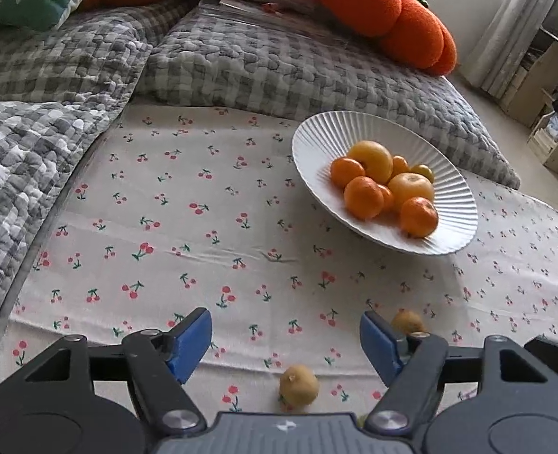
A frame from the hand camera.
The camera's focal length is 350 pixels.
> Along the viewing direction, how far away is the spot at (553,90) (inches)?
69.9 in
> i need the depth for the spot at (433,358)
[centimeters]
8.2 cm
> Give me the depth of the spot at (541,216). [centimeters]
48.3 cm
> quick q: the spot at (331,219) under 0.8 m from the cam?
yes
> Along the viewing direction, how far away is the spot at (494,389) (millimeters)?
60 mm
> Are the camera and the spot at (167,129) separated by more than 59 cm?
no
